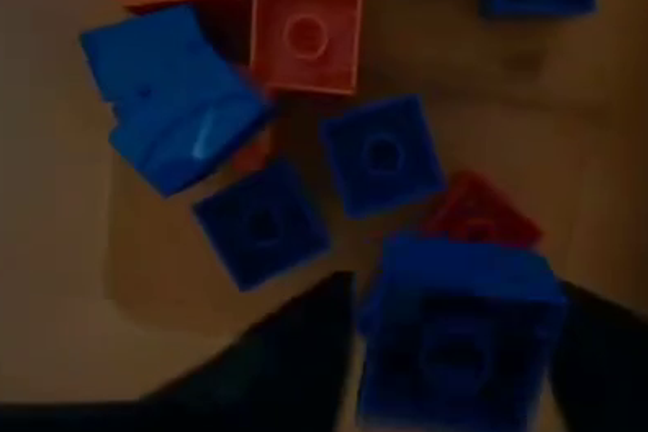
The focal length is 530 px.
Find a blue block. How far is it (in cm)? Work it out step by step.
Pixel: (455, 333)
Edge pixels: (361, 324), (554, 353)
Apparent size = sqrt((554 - 361)^2 + (353 - 324)^2) = 195 px
Real size: about 3.5 cm
Depth = focal length * real size / apparent size = 530 * 3.5 / 195 = 9.5 cm
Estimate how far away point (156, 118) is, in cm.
12.0
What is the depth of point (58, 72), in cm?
17.4
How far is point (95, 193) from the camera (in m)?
0.18
